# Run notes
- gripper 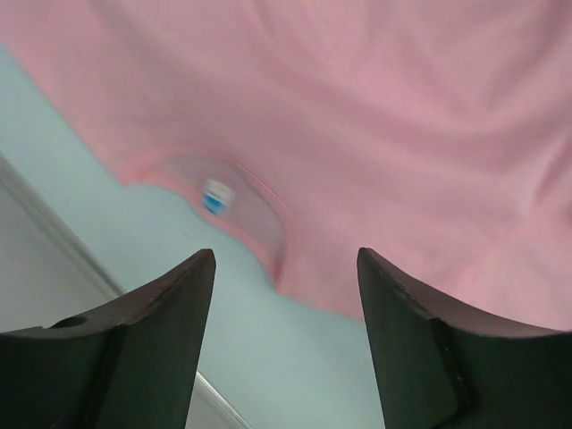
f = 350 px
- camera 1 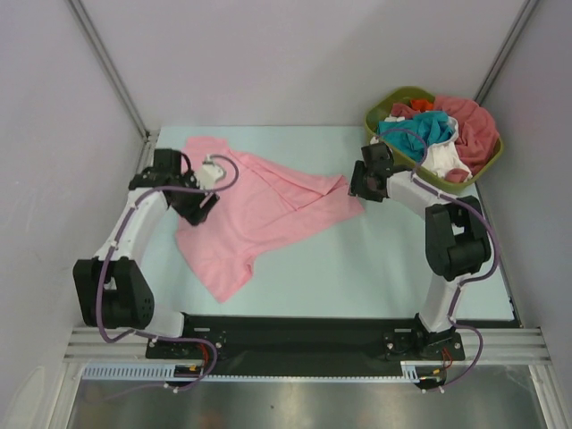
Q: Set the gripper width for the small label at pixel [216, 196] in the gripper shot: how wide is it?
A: about 2.7 centimetres
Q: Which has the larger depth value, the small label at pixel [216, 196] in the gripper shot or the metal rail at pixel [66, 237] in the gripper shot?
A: the metal rail
